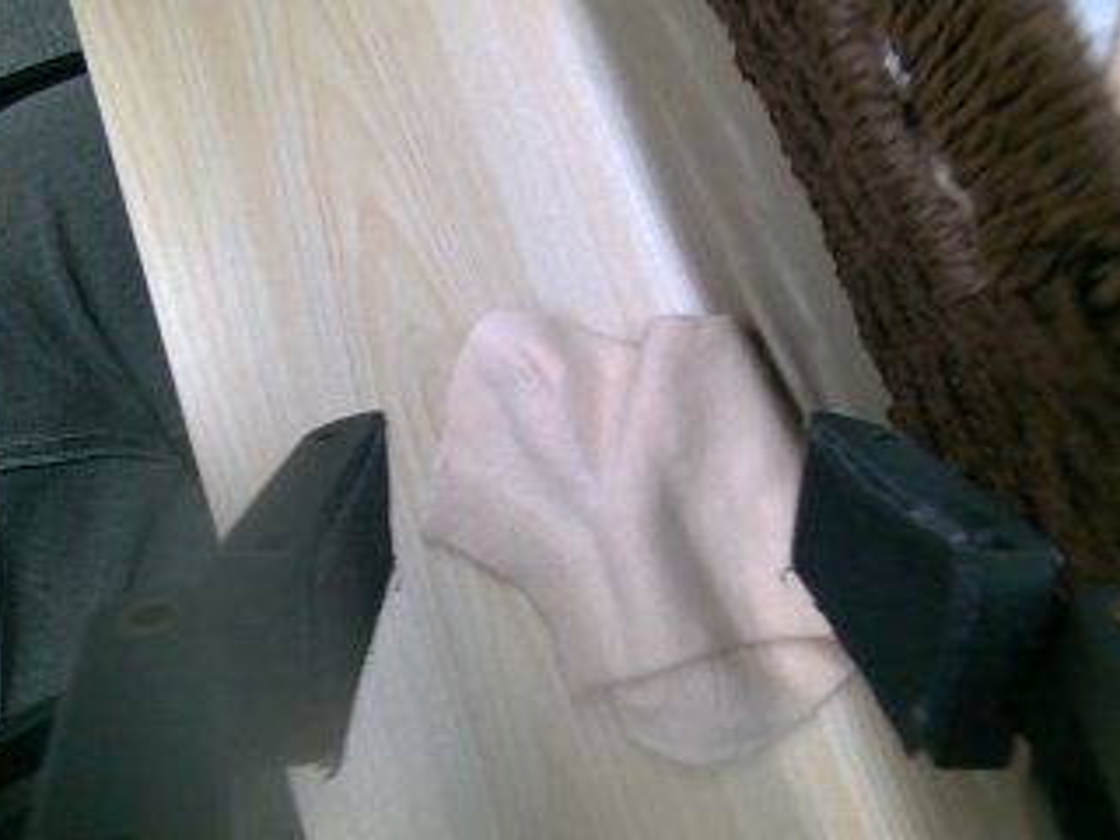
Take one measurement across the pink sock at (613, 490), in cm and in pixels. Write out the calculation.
True size: about 11.5 cm
Opposite edges: (572, 319), (678, 762)
Apparent size = sqrt((678 - 572)^2 + (762 - 319)^2) = 456 px
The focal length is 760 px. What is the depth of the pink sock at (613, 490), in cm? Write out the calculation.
Distance from the camera = focal length * true size / apparent size = 760 * 11.5 / 456 = 19.2 cm
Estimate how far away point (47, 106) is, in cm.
33.3
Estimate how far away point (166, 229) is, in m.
0.228
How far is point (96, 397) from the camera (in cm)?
31.8
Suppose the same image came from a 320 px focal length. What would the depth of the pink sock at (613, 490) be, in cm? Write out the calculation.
Distance from the camera = focal length * true size / apparent size = 320 * 11.5 / 456 = 8.1 cm
